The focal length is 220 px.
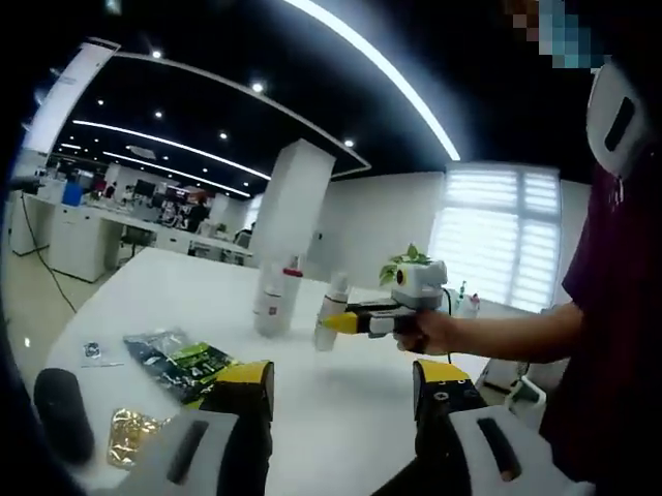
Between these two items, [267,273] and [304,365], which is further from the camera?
[267,273]

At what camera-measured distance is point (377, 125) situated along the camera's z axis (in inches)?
94.26

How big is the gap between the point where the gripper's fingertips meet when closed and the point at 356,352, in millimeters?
306

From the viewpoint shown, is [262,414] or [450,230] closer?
[262,414]

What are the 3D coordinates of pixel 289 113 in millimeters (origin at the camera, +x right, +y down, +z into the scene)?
(-663, -1941, 2321)

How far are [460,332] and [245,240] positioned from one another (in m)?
3.905

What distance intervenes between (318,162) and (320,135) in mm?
443

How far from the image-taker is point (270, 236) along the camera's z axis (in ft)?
9.127

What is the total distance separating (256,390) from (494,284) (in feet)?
8.233

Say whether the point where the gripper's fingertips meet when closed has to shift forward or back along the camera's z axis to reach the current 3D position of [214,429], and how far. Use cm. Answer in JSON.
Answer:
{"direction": "back", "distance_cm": 7.8}

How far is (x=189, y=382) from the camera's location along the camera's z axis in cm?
16.2

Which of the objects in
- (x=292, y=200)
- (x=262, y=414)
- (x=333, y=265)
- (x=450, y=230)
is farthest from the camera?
(x=333, y=265)

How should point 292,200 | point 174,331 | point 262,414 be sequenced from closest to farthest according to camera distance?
point 262,414 < point 174,331 < point 292,200

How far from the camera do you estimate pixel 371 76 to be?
1.607 metres

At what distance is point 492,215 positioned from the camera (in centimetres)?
205.0

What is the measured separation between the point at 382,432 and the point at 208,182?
577.6 cm

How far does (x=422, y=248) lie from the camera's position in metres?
2.620

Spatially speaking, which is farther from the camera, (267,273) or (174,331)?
(267,273)

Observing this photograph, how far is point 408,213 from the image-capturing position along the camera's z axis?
2867 mm

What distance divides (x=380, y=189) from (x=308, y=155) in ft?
4.026

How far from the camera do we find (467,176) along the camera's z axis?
233.4 cm

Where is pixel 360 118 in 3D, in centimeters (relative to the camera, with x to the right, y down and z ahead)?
(25.8, -182.1, 233.7)

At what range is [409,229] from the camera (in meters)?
2.811

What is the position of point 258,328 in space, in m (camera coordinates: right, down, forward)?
(-0.152, 0.122, 0.374)

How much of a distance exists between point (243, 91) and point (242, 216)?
3316 mm

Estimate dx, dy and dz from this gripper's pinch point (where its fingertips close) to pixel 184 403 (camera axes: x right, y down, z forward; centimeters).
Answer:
(-14.1, 8.0, 0.8)

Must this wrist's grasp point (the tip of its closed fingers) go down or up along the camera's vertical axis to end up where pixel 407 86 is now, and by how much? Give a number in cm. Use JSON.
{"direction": "up", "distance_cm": 156.3}
